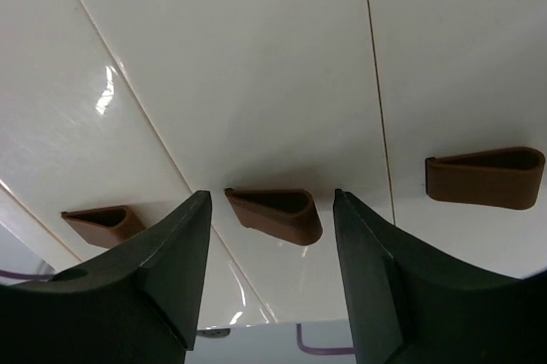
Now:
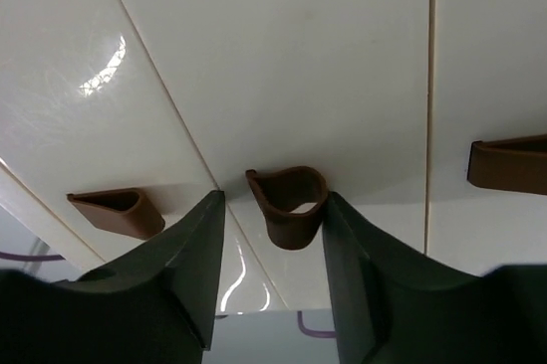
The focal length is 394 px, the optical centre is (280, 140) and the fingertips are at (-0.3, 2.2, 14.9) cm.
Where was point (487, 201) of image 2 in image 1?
[445, 214]
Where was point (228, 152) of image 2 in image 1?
[207, 171]
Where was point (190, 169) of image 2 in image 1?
[171, 186]
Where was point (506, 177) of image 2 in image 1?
[456, 188]
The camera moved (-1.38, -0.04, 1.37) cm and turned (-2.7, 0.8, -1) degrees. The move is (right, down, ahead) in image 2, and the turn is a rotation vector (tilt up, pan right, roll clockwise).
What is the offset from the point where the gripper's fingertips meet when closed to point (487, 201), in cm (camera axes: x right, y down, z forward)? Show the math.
Same point in image 1: (445, 214)
Lens distortion: small
Corrected for the turn = (445, 214) rotated by (2.7, -0.8, 1) degrees = (436, 197)
Parallax in x = 436 - 487 = -51 px
Pixels from centre = 436 - 280 = 156 px
Depth = (focal length · move right - pixels from centre · move ahead) / parallax = (394 · (-1.38) - 156 · 1.37) / (-51) = (-543.72 - 213.72) / (-51) = -757.44 / (-51) = 14.9 cm
Right of the camera = (x - centre x) · depth / focal length = (487 - 280) · 14.9 / 394 = 7.8 cm
Down from the camera = (y - centre y) · depth / focal length = (201 - 140) · 14.9 / 394 = 2.3 cm
Offset = (right, down, depth) - fingertips = (7.8, 2.3, 14.9) - (-0.3, 2.2, 14.9) = (8.1, 0.1, 0.0) cm
Between the fingers? no
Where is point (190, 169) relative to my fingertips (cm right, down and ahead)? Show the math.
Same point in image 1: (171, 186)
Lens distortion: small
Corrected for the turn = (171, 186) rotated by (2.7, -0.8, 1) degrees = (165, 165)
Parallax in x = 165 - 190 = -25 px
Pixels from centre = 165 - 280 = -115 px
Depth = (focal length · move right - pixels from centre · move ahead) / parallax = (394 · (-1.38) - (-115) · 1.37) / (-25) = (-543.72 - (-157.55)) / (-25) = -386.17 / (-25) = 15.4 cm
Right of the camera = (x - centre x) · depth / focal length = (190 - 280) · 15.4 / 394 = -3.5 cm
Down from the camera = (y - centre y) · depth / focal length = (169 - 140) · 15.4 / 394 = 1.1 cm
Offset = (right, down, depth) - fingertips = (-3.5, 1.1, 15.4) - (-0.3, 2.2, 14.9) = (-3.2, -1.1, 0.5) cm
Between the fingers? maybe
